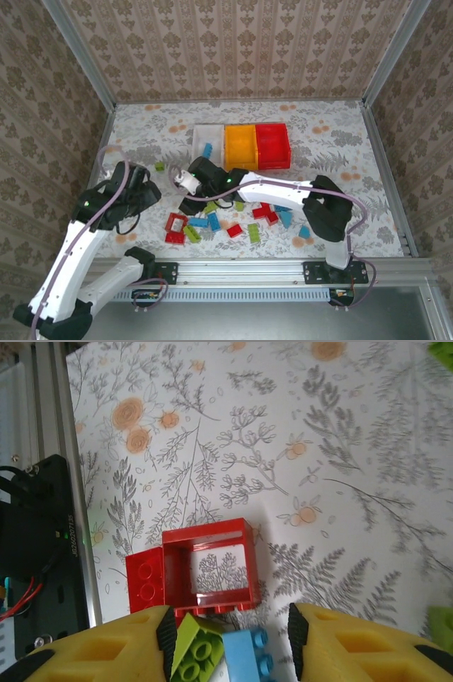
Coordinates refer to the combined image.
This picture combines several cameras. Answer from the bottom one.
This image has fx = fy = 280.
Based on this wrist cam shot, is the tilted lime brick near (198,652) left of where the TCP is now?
yep
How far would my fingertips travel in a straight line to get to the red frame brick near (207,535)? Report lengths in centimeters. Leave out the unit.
10.7
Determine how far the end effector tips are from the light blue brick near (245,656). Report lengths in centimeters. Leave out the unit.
9.3
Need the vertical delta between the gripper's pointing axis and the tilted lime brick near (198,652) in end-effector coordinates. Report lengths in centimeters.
9.4 down
